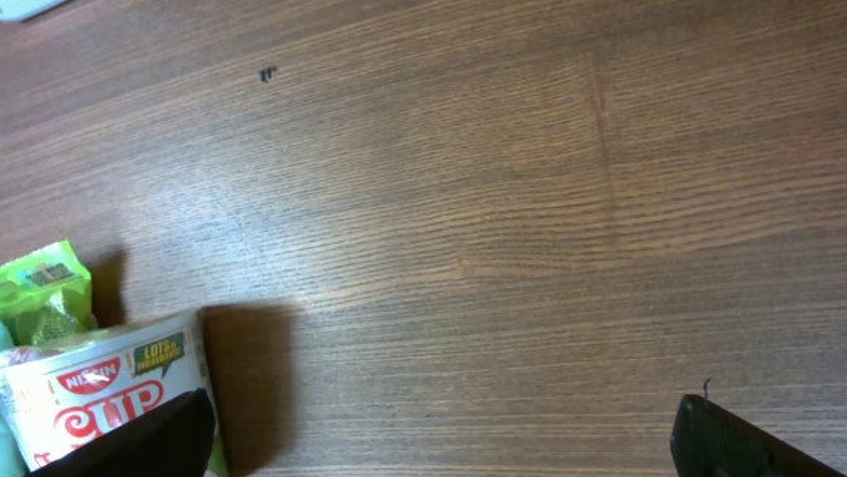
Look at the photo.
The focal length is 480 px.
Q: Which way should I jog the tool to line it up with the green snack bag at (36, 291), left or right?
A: To bring the tool in line with the green snack bag at (36, 291), nudge it left.
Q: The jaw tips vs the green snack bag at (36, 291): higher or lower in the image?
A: In the image, the jaw tips appear lower than the green snack bag at (36, 291).
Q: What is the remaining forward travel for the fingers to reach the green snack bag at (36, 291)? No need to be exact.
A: The forward distance from the fingertips along the gripper's pointing direction to the green snack bag at (36, 291) is 17 cm.
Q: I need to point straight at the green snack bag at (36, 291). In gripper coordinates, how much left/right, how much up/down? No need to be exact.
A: To center the green snack bag at (36, 291) on the tool axis, the gripper moves 25 cm to the left and 7 cm down.
